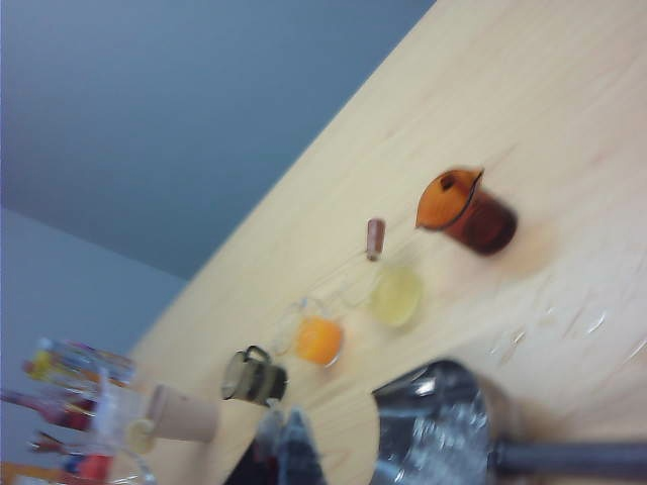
What's the camera's distance to point (x=319, y=147), in centimeters? Round it. Number only.
82

Could you tell me how far apart point (x=127, y=129) and point (x=10, y=283) really are, in centimeters? Round it. Number only.
94

which one closer to camera, point (x=127, y=129) or point (x=300, y=384)?
point (x=300, y=384)

From the camera, how far is point (x=10, y=283), in centimeters? Round it. Number only.
215

I need to know if point (x=154, y=310) is closer than 640 centimeters to the camera.
yes

What distance separates point (x=300, y=384) from point (x=154, y=310), in centimeters? Round it. Number only.
226

Please tell me the depth of point (x=520, y=49) as seen from the camera. Report lengths in centimeters. Round it. Number only.
48

Give me the range from the camera to point (x=443, y=123). Report lengths in centimeters. Round it. Number only.
53

